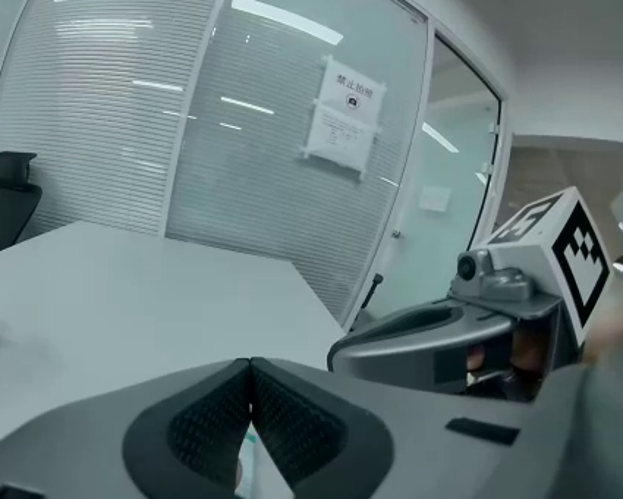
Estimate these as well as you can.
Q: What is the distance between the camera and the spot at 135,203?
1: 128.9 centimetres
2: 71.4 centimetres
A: 2
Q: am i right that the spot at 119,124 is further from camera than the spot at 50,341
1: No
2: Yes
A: 2
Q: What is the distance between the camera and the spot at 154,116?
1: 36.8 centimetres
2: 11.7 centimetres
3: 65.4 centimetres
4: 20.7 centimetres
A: 3
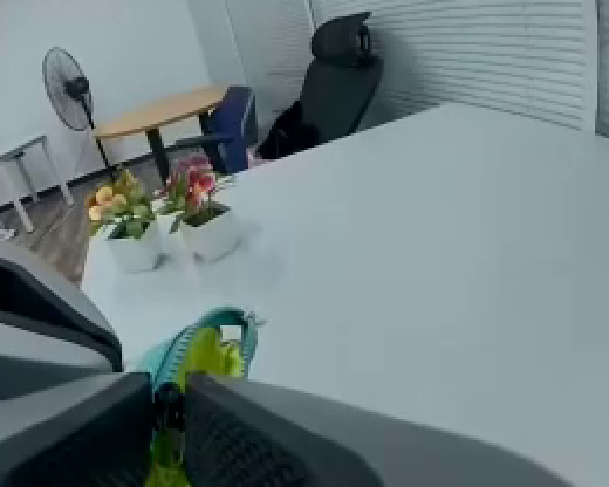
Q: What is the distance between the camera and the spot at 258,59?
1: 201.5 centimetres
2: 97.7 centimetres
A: 1
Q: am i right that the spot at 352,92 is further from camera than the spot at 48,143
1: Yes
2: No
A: 2
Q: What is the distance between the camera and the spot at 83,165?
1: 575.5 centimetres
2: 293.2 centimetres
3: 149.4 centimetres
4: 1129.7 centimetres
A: 2
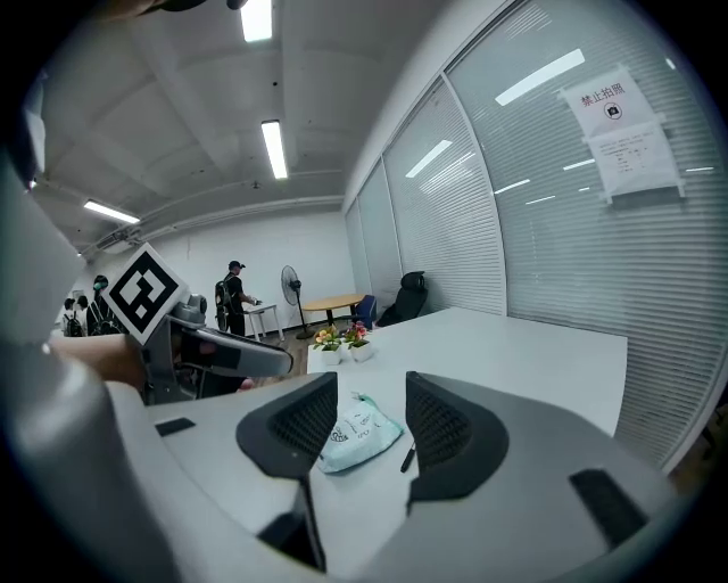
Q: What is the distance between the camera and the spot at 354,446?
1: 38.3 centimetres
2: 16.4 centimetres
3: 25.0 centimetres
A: 3
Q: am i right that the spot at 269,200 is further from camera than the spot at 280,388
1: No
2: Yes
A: 2
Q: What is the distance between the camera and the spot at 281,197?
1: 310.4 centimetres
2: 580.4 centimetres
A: 1
